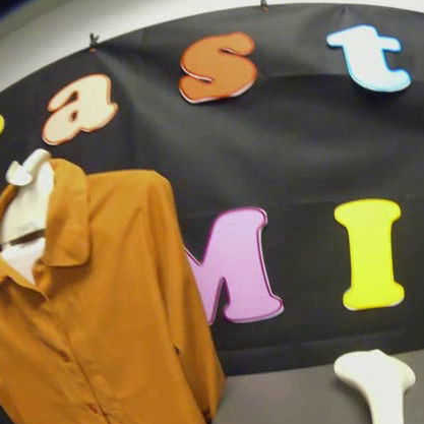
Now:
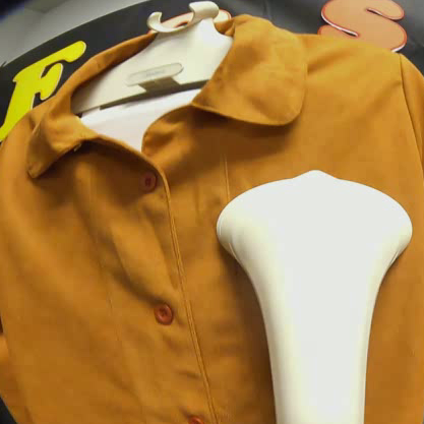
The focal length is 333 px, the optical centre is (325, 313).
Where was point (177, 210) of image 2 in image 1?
[57, 309]
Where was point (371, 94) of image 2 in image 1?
[123, 225]
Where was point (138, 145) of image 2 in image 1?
[31, 278]
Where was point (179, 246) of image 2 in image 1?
[62, 326]
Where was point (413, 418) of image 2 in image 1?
[186, 405]
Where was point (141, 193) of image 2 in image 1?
[40, 303]
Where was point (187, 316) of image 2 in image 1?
[74, 358]
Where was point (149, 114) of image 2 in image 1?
[30, 257]
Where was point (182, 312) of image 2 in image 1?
[72, 356]
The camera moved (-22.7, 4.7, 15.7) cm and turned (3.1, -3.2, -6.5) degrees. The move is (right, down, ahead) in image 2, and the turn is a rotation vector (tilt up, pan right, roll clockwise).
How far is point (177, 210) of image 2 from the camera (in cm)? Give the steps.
In image 1: (57, 309)
Lens distortion: too large to triangulate
Estimated depth ≈ 18.2 cm
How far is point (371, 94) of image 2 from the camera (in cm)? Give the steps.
In image 1: (123, 225)
Lens distortion: too large to triangulate
Estimated depth ≈ 17.4 cm
